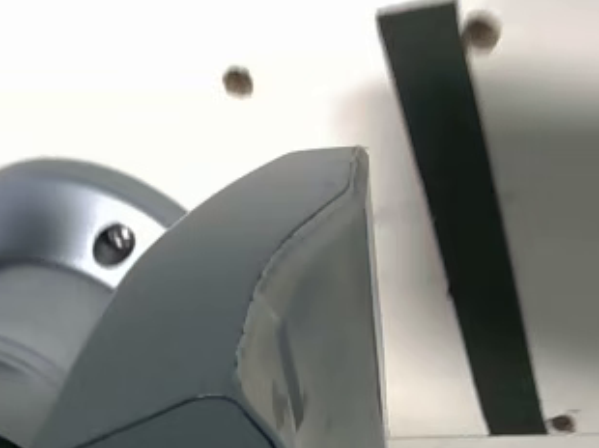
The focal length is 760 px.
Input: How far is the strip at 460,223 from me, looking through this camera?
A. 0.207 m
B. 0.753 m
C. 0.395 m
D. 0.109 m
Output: A
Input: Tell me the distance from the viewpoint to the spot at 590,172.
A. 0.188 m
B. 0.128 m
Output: A
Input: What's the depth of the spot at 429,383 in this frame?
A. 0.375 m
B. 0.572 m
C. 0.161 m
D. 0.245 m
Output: D
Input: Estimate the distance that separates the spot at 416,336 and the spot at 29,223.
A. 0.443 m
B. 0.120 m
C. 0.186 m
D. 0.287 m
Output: B
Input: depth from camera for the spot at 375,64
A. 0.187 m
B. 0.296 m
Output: A
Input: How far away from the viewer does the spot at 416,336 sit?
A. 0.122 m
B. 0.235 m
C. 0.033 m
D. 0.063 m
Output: B
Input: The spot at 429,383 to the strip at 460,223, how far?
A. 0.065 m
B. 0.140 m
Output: A
